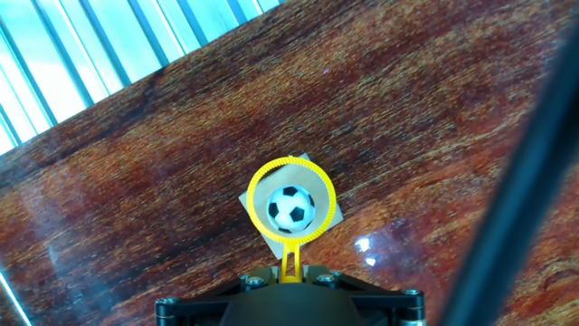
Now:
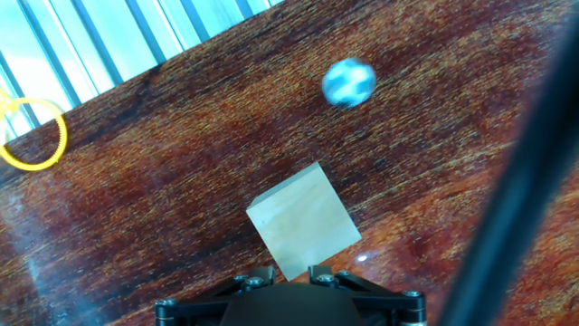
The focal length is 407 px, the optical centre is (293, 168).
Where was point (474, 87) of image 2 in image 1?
[450, 83]
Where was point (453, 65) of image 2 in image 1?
[431, 63]
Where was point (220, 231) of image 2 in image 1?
[219, 218]
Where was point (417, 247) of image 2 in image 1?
[400, 232]
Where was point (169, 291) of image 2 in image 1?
[174, 273]
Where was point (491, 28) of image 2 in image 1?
[465, 28]
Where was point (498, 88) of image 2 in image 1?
[472, 83]
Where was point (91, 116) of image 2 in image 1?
[103, 114]
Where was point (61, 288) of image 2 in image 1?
[77, 271]
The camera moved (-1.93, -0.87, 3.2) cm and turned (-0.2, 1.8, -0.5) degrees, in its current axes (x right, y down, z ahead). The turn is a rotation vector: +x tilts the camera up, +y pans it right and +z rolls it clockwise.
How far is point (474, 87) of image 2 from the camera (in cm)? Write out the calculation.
Match in image 1: (450, 83)
Lens distortion: small
Corrected for the turn = (450, 83) rotated by (0.2, -1.8, 0.5) degrees = (436, 84)
Parallax in x = 436 - 474 = -38 px
Pixels from centre = 436 - 293 = 143 px
Depth = (focal length × move right - pixels from centre × move ahead) / parallax = (407 × (-1.93) - 143 × 3.2) / (-38) = (-785.51 - 457.6) / (-38) = -1243.11 / (-38) = 32.7 cm
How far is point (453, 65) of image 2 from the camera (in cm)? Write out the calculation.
Match in image 1: (431, 63)
Lens distortion: small
Corrected for the turn = (431, 63) rotated by (0.2, -1.8, 0.5) degrees = (418, 64)
Parallax in x = 418 - 453 = -35 px
Pixels from centre = 418 - 293 = 125 px
Depth = (focal length × move right - pixels from centre × move ahead) / parallax = (407 × (-1.93) - 125 × 3.2) / (-35) = (-785.51 - 400) / (-35) = -1185.51 / (-35) = 33.9 cm
